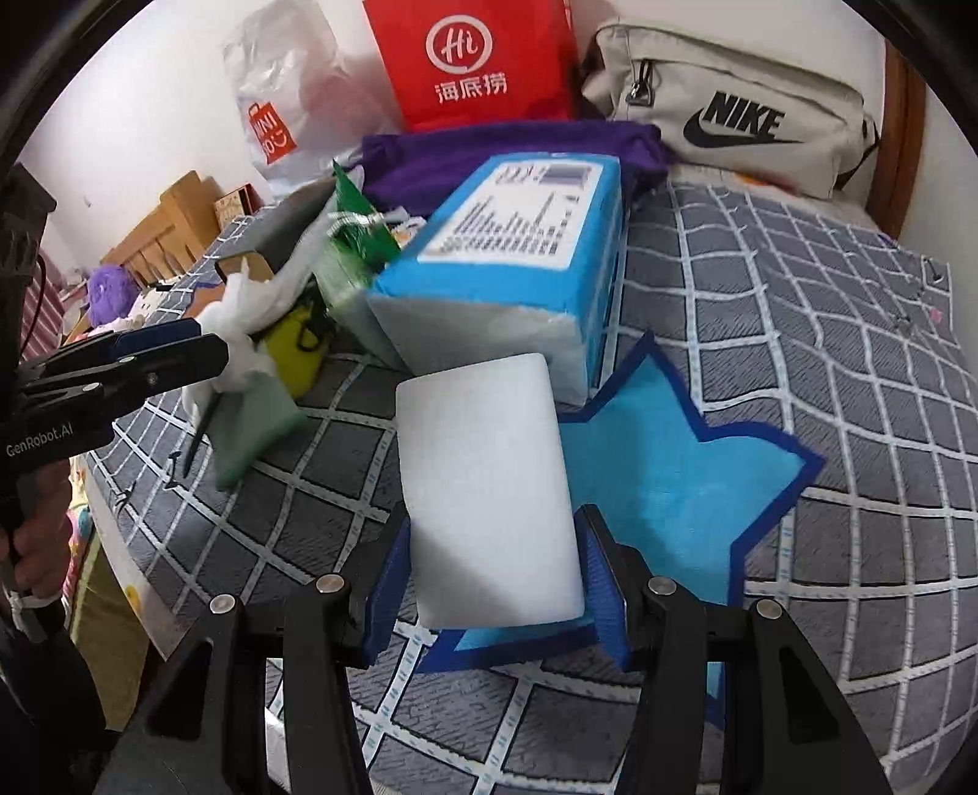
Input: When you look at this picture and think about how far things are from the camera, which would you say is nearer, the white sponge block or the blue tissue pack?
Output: white sponge block
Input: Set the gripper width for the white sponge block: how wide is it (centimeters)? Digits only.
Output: 4.9
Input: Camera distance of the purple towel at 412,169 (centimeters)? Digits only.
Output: 37.9
